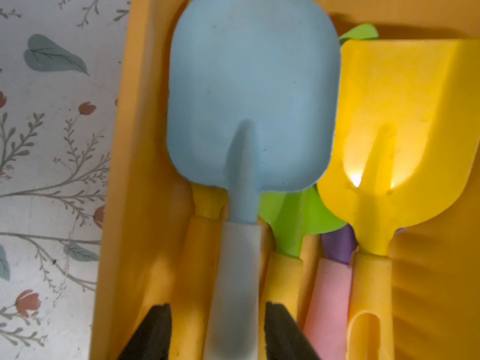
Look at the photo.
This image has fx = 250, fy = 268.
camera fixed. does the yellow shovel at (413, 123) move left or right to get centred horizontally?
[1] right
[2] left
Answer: 2
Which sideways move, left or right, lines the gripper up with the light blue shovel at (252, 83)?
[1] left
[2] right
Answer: 2
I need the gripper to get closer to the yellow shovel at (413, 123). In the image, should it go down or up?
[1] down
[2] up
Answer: 2
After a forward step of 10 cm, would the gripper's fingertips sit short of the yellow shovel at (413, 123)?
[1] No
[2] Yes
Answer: 1
